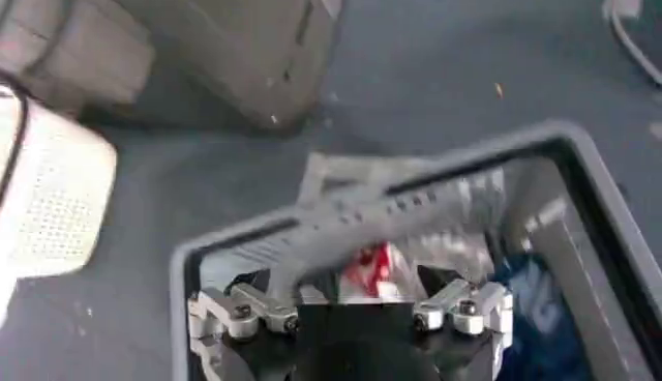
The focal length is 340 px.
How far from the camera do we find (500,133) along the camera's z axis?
47.6 centimetres
